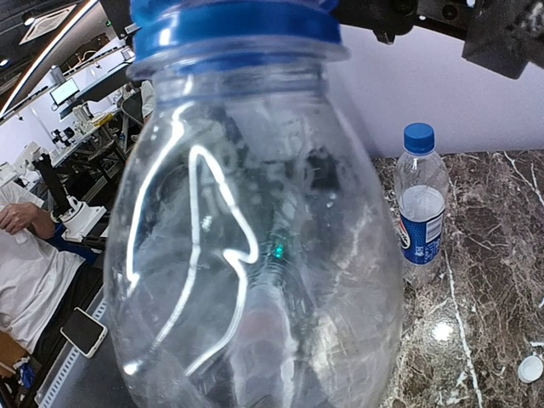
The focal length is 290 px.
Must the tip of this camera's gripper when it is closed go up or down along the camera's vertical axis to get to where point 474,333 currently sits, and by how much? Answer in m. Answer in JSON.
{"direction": "down", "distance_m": 0.110}

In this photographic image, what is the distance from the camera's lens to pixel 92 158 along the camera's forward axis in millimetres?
2392

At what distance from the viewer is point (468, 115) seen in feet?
1.63

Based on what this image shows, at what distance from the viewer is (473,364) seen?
25.0 cm

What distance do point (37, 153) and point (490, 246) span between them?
1.19 metres

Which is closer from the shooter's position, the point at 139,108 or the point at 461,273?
the point at 461,273

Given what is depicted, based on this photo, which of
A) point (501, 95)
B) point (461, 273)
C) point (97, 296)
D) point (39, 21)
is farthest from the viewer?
point (39, 21)

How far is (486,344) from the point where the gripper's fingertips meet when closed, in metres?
0.34

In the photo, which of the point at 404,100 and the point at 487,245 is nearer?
the point at 487,245

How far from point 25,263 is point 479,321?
1.14 meters

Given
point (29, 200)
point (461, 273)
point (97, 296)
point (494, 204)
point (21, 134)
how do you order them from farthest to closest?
point (21, 134), point (29, 200), point (97, 296), point (494, 204), point (461, 273)

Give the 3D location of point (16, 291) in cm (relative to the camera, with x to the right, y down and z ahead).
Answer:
(-77.9, 27.2, 66.0)

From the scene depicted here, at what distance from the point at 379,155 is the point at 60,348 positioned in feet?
2.94

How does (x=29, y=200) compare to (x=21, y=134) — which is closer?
(x=29, y=200)

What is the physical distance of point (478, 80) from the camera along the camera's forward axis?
1.444ft

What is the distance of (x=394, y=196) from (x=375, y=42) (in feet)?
1.00

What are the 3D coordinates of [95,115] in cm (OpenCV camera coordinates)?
(-188.7, -100.3, 279.3)

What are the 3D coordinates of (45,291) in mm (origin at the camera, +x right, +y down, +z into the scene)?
(-692, 276, 716)

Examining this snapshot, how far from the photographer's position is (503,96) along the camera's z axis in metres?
0.43

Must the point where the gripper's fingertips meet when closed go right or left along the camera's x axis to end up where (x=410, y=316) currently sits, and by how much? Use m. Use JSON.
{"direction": "right", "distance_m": 0.194}

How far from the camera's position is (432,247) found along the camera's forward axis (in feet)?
0.99

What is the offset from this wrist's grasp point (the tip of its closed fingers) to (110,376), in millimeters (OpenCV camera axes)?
(-280, 262, 325)

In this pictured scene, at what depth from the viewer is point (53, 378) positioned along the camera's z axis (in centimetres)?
44.7

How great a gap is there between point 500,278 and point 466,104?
37.0 centimetres

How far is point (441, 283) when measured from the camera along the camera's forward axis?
349mm

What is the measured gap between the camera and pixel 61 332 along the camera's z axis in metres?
0.53

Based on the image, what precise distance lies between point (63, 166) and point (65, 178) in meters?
0.15
